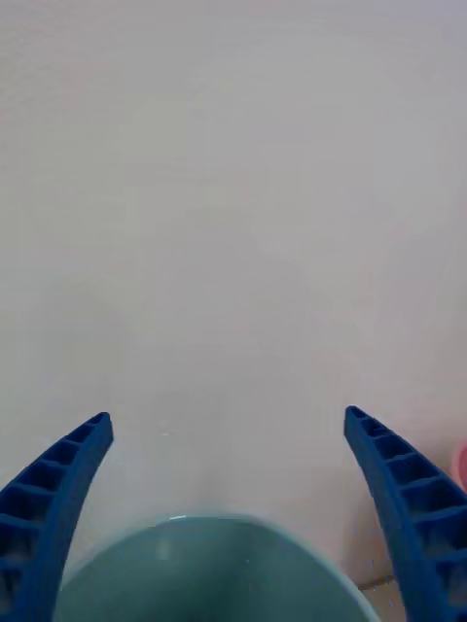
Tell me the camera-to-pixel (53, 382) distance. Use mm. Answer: ~246 millimetres
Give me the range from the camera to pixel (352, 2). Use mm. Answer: ~223 millimetres
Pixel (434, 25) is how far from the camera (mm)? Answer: ~238 millimetres
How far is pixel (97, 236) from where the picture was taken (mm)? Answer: ~225 millimetres
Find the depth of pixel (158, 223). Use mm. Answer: ~228 millimetres
